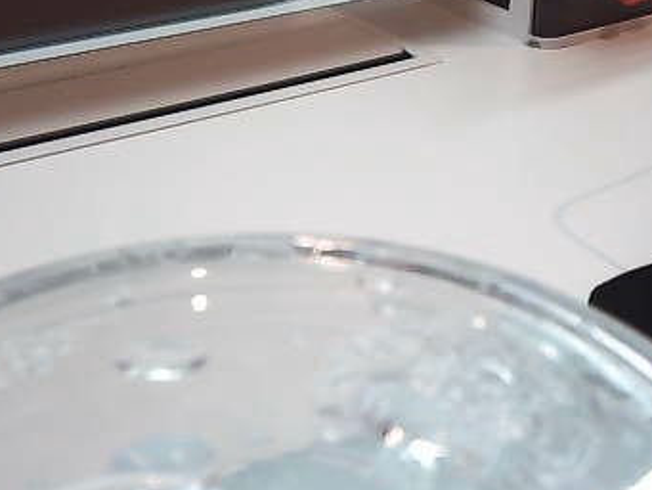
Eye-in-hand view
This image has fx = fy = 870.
Query: The spot at (253, 337) vs the spot at (534, 148), which is nearer the lens?
Result: Of the spot at (534, 148) and the spot at (253, 337), the one nearer the lens is the spot at (253, 337).
Query: Distance of the spot at (62, 399) relative to the spot at (253, 337)?
Result: The distance from the spot at (253, 337) to the spot at (62, 399) is 64 millimeters.
Query: Which of the spot at (138, 236) and the spot at (616, 408) is at the front, depth-wise?
Result: Looking at the spot at (138, 236) and the spot at (616, 408), the camera sits closer to the spot at (616, 408).
Query: Say whether the spot at (559, 140) is located less than 190 millimeters from the camera that shot this. Reply YES or NO.
Result: NO
Query: Distance of the spot at (62, 399) from the lens?
Result: Relative to the camera, the spot at (62, 399) sits at a depth of 281 millimeters.
Query: how far is it the spot at (616, 408) to the spot at (534, 148)
Result: The actual distance between the spot at (616, 408) and the spot at (534, 148) is close to 221 millimeters.
